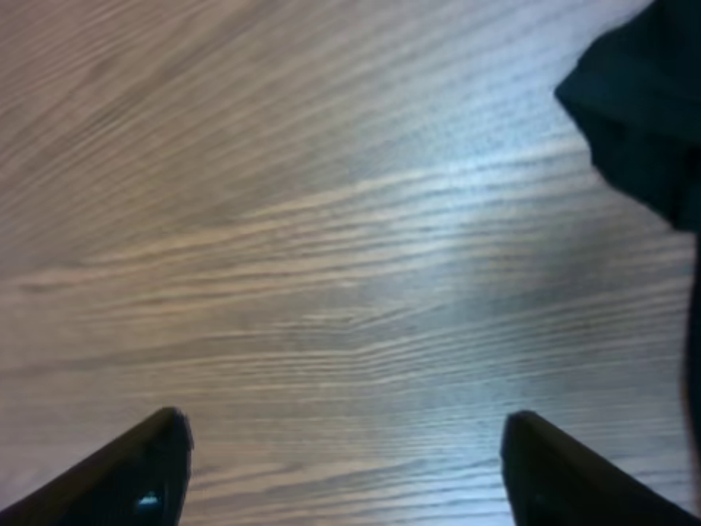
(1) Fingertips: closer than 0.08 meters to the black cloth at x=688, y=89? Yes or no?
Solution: No
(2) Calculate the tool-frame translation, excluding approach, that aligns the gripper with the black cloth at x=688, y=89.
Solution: 0.132 meters to the right and 0.056 meters up
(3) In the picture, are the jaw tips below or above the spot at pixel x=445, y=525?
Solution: Above
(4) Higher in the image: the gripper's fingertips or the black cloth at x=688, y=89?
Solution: The black cloth at x=688, y=89
